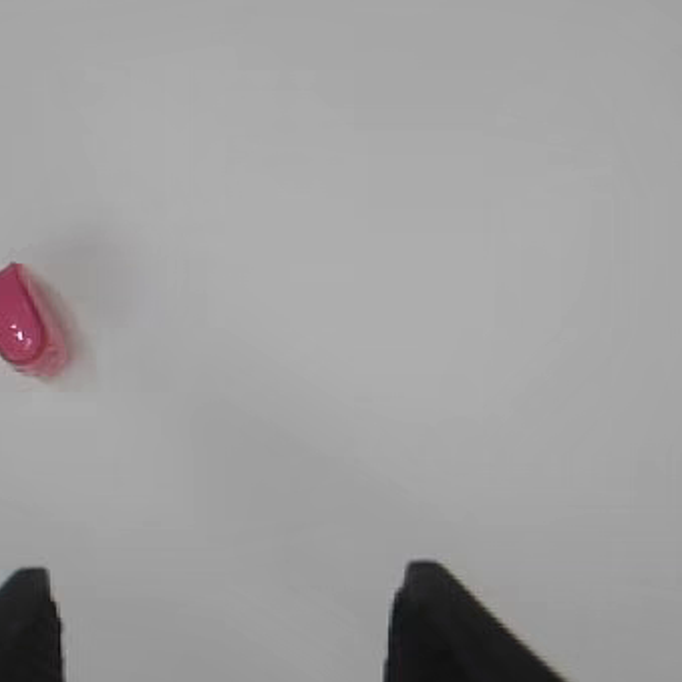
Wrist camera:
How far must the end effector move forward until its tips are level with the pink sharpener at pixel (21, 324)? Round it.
I'd say 8 inches.
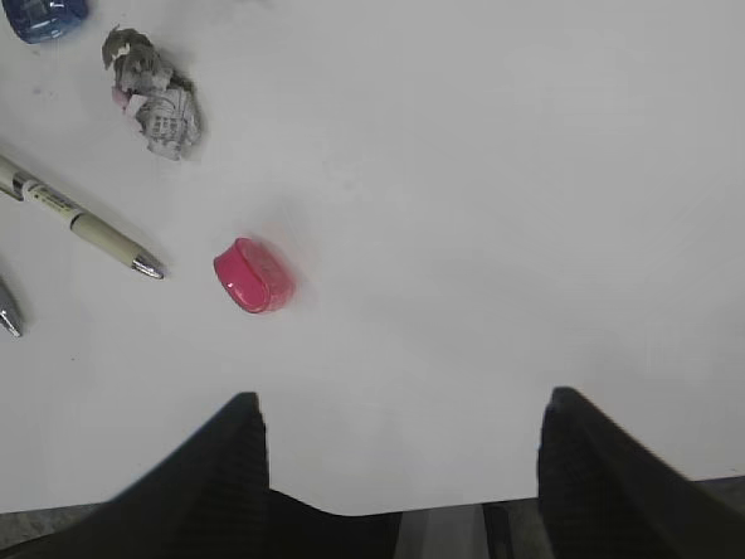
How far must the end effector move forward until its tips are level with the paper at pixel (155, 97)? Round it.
I'd say 9 inches.
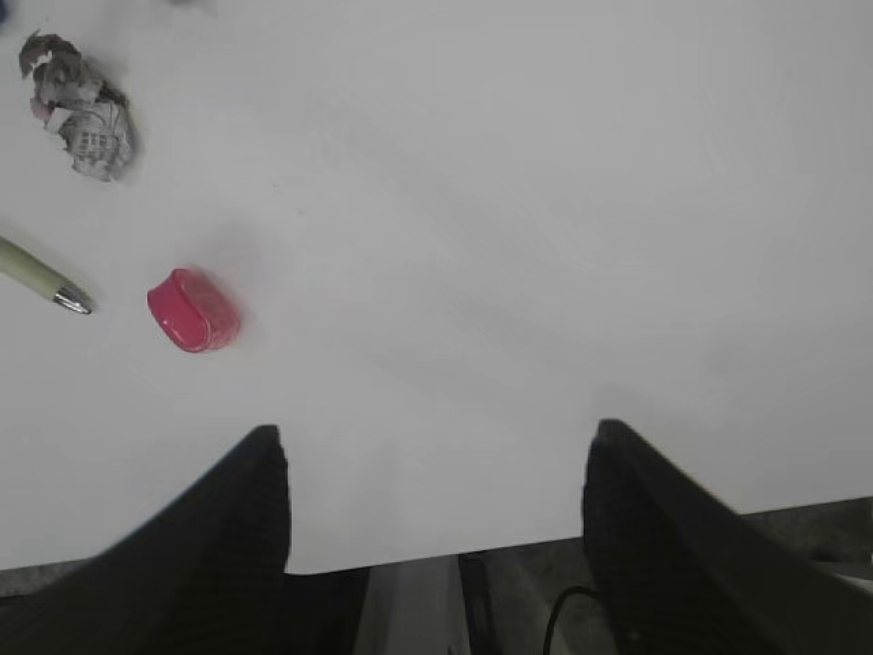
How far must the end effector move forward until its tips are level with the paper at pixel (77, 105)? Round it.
I'd say 9 inches.
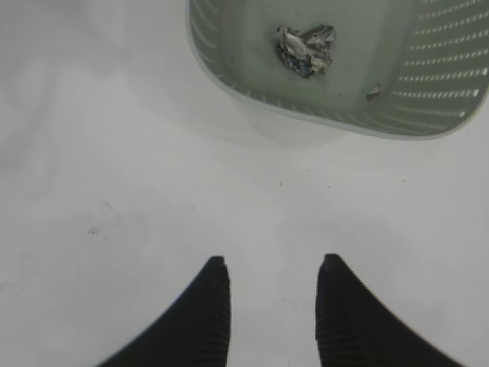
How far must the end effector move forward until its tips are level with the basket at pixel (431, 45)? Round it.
I'd say 7 inches.
